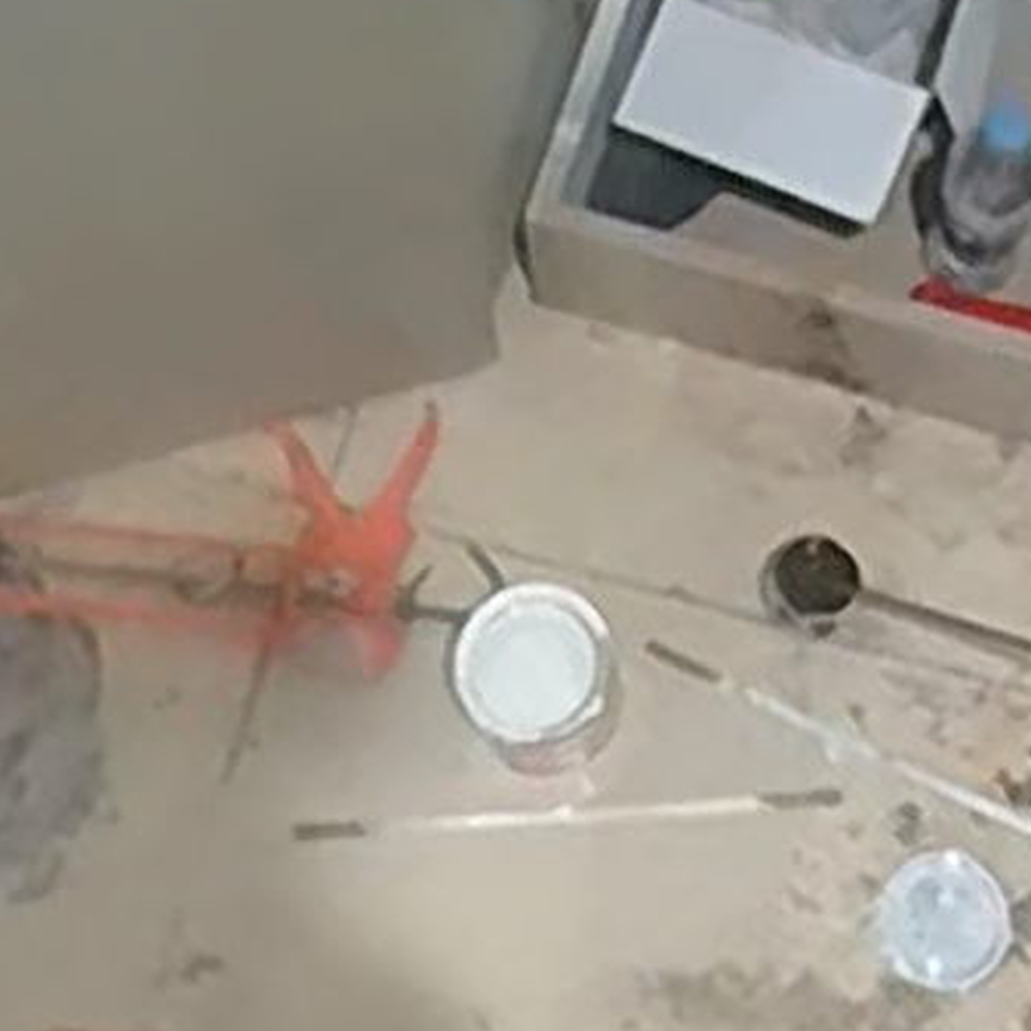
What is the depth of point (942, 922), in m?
1.36
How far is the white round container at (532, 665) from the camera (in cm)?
139.2
